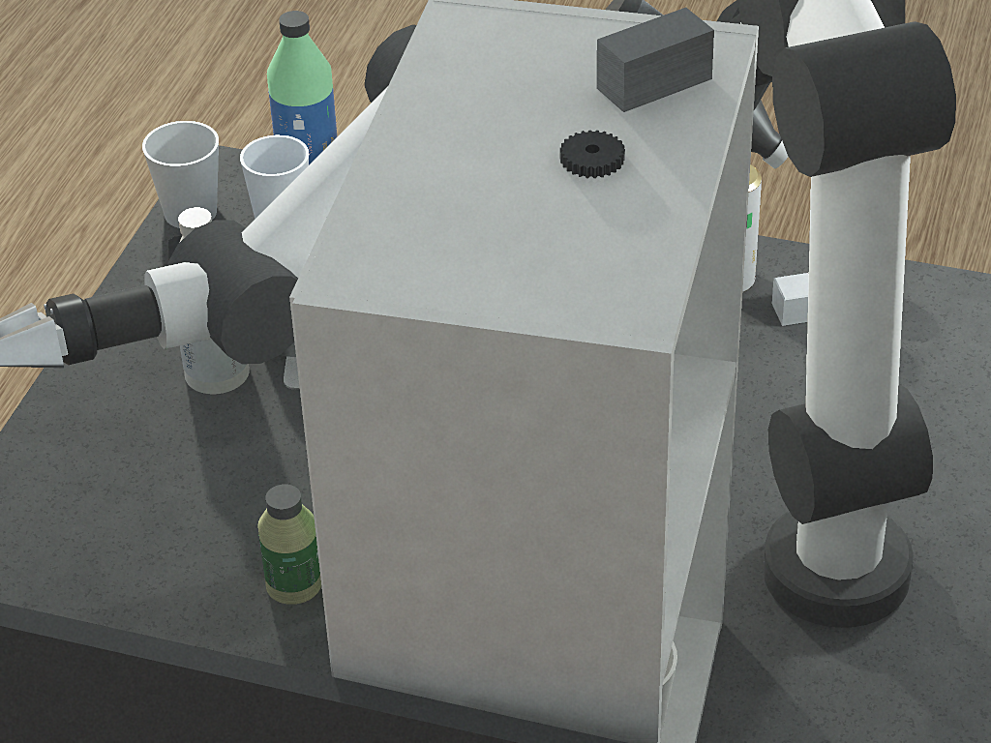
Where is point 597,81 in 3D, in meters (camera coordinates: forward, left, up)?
(1.499, -0.067, 0.191)

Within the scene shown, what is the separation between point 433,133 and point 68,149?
2.25 metres

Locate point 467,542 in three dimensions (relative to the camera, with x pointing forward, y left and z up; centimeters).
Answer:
(144.7, 1.8, -10.8)

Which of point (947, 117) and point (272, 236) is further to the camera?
point (272, 236)

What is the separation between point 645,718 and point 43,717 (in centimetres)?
45.4

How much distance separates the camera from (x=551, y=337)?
131.7cm

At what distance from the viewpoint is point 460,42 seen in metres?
1.55

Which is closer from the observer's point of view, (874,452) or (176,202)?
(874,452)

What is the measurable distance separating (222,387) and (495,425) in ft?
2.80

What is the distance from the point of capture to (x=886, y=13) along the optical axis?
5.972ft

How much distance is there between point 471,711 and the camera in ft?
5.04

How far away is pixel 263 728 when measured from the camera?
5.218 feet

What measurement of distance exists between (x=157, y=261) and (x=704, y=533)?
74.3cm

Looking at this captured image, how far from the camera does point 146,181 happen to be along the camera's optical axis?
354.7 centimetres

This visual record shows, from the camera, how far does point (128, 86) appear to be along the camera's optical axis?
3.74 metres

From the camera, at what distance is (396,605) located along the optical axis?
4.933 ft

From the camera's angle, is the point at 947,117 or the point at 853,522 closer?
the point at 947,117
